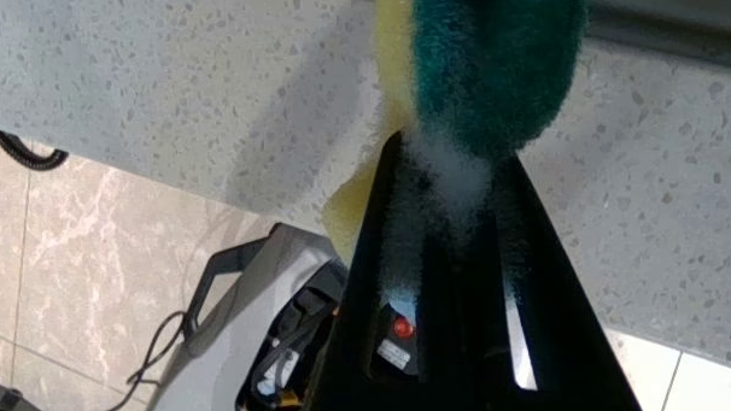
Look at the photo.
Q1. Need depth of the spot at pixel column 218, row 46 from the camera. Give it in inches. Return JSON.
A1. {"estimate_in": 13.1}

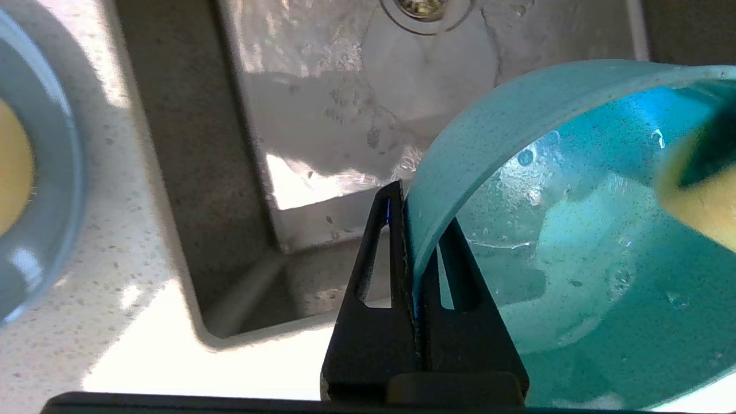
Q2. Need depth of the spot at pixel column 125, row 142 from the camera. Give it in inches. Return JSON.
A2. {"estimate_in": 8.3}

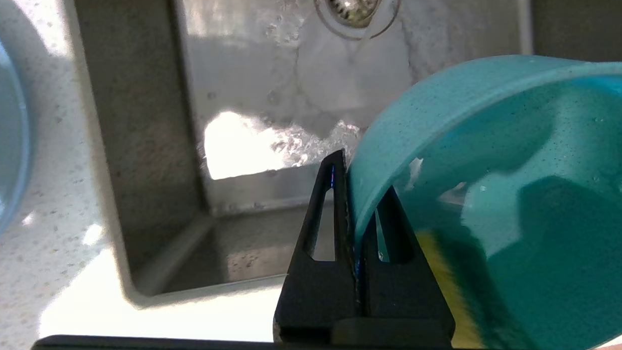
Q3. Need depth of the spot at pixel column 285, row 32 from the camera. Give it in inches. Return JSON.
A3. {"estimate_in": 17.1}

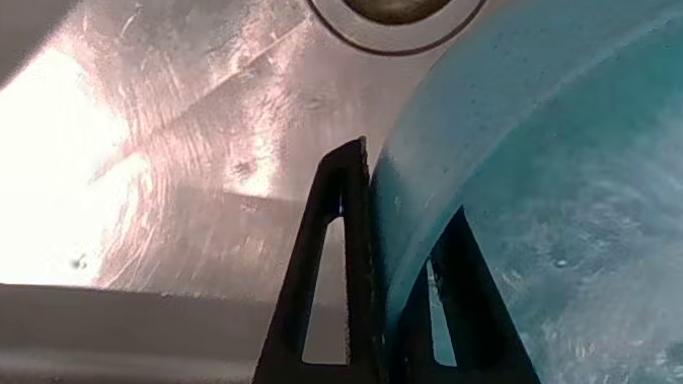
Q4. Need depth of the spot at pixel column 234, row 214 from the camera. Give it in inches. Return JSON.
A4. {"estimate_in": 14.8}

